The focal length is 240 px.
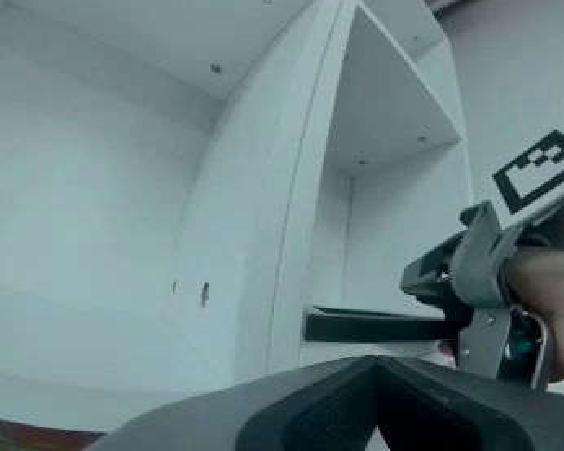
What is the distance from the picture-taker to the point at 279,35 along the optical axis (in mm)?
233

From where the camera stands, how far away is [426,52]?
0.422m

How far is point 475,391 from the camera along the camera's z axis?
0.166 ft

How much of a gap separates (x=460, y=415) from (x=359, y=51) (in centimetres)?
31.5

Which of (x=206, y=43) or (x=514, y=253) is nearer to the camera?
(x=514, y=253)

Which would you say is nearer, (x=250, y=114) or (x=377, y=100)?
(x=250, y=114)

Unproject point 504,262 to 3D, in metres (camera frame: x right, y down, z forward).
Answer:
(0.104, 0.017, 0.083)

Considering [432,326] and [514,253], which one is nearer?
[514,253]

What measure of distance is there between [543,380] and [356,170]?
0.451 meters

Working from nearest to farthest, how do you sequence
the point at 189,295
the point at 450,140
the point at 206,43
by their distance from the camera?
the point at 189,295 → the point at 206,43 → the point at 450,140

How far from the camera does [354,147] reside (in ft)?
1.331

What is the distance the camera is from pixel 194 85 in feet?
1.131

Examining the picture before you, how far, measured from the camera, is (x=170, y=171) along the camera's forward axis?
1.049ft

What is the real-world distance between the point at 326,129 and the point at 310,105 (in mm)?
17

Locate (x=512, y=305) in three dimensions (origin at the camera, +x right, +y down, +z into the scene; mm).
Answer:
(103, 37, 76)

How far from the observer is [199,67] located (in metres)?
0.313

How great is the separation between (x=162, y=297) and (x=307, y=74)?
27.7cm

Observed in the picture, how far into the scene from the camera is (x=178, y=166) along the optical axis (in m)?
0.326

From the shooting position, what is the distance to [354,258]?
1.417ft

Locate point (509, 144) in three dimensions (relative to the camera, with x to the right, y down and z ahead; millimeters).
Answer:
(619, -255, 482)

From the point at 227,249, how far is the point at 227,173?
6.4 cm

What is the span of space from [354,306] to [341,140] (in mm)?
290

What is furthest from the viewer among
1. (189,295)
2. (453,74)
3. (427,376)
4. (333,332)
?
(453,74)
